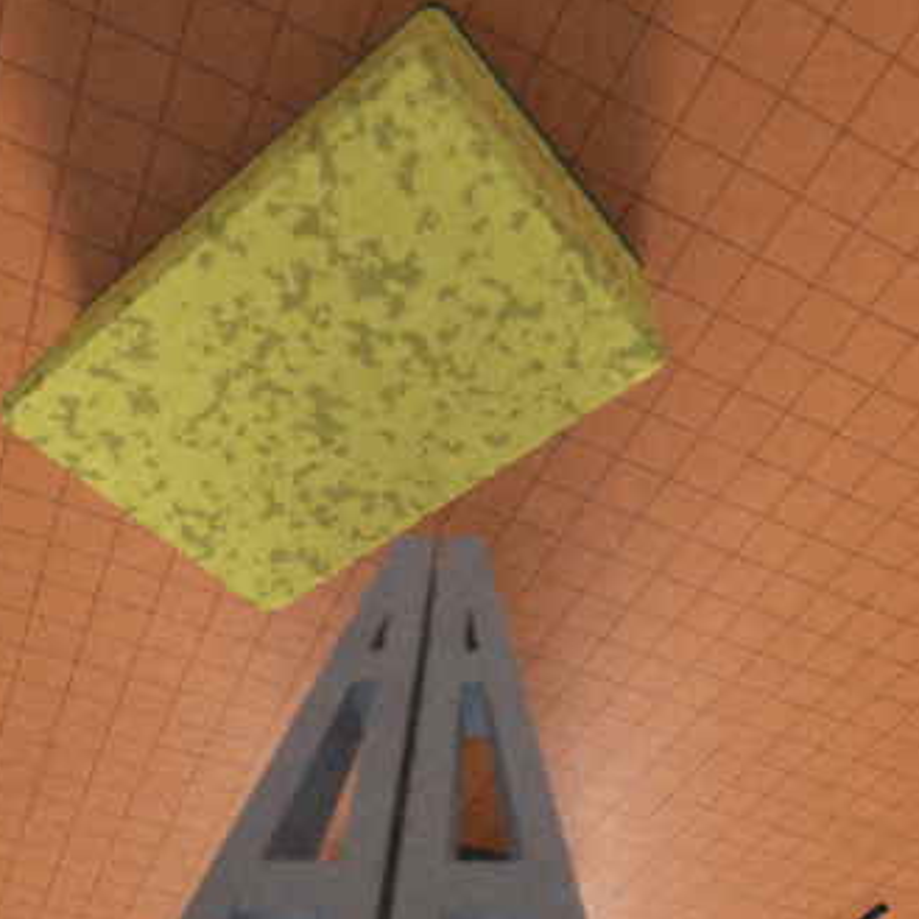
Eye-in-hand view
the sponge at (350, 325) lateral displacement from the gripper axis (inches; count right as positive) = -0.7
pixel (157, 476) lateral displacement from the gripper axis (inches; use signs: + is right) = -2.3
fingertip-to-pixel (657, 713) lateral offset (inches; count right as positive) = +1.9
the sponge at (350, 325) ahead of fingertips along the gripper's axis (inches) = 2.0
